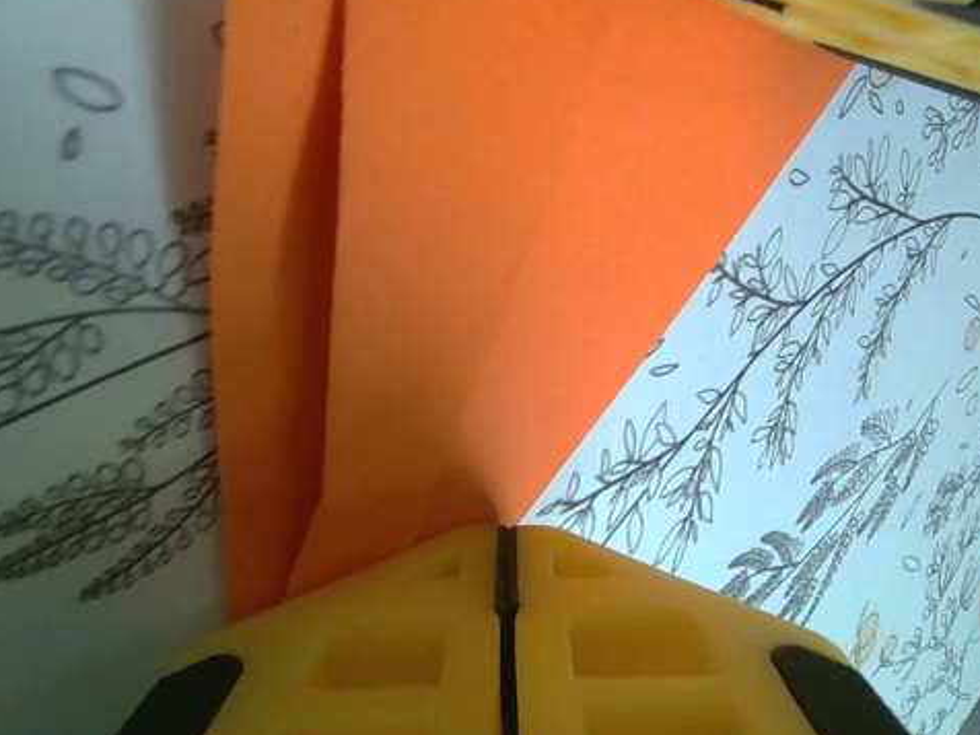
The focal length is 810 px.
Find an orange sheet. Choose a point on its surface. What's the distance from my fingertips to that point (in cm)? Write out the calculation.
Where the fingertips would meet: pixel (506, 562), depth ≈ 9.4 cm
Orange sheet: pixel (274, 190), depth ≈ 6.7 cm
Forward = object depth - fingertip depth = 6.7 - 9.4 = -2.7 cm
Right of the fingertips ≈ -2.0 cm
Down from the fingertips ≈ -4.1 cm
Distance = √(forward² + right² + down²) = √((-2.7)² + (-2.0)² + (-4.1)²) = 5.3 cm
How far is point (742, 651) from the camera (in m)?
0.062
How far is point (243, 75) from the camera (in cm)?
6.3
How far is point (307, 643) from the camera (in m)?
0.066
